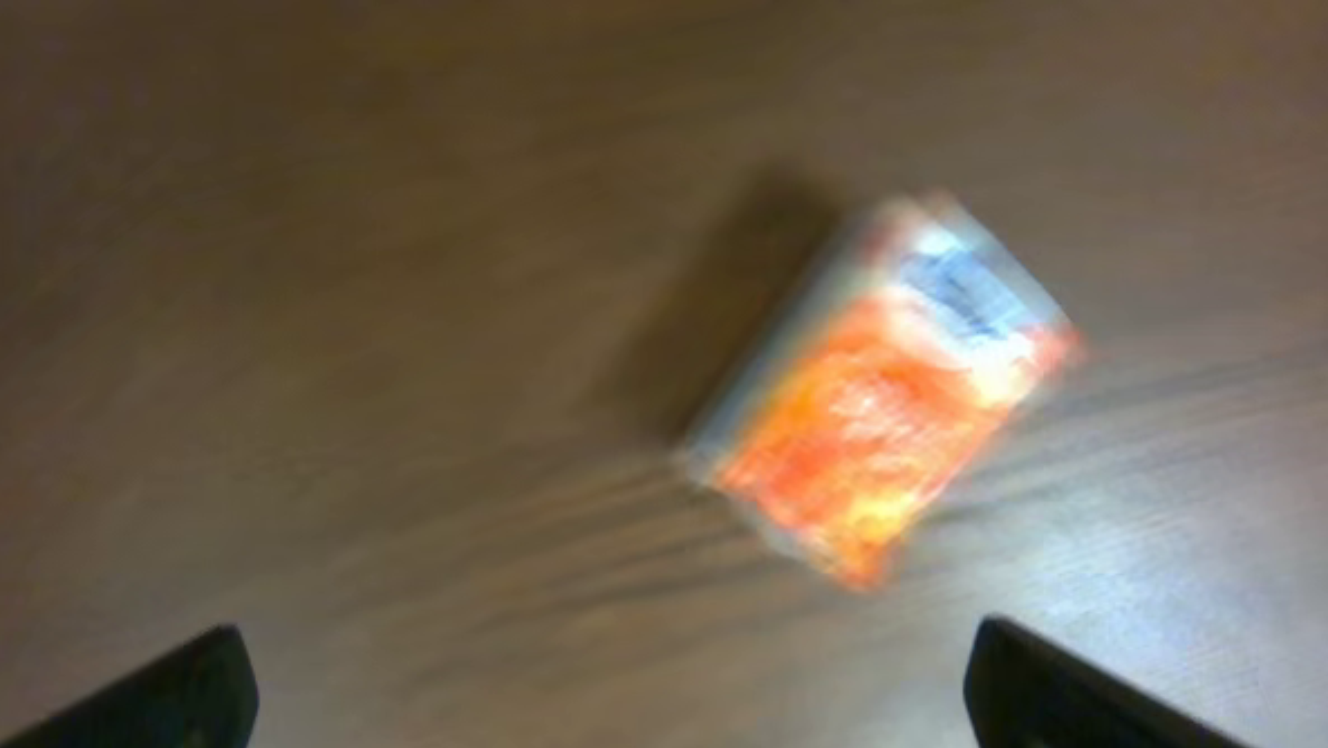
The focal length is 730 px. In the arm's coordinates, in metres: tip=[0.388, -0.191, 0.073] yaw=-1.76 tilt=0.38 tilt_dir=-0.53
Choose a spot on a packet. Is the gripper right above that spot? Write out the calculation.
Packet: at (919, 339)
Where the gripper would land: (569, 510)
Gap right in the image: about 0.072 m
Gap up in the image: about 0.042 m
Image right, in the arm's axes = (cos(yaw), sin(yaw)) = (cos(-1.76), sin(-1.76)) = (-0.188, -0.982)
Image up, in the arm's axes = (-sin(yaw), cos(yaw)) = (0.982, -0.188)
Move = gap right * image right + gap up * image up = 0.072 * (-0.188, -0.982) + 0.042 * (0.982, -0.188) = (0.028, -0.079) m
Target = tip + move = (0.388, -0.191) + (0.028, -0.079) = (0.416, -0.270) m
Length of the move = sqrt(0.028^2 + (-0.079)^2) = 0.084 m
Lined up (within 0.02 m)? 0.084 >= 0.02, so no
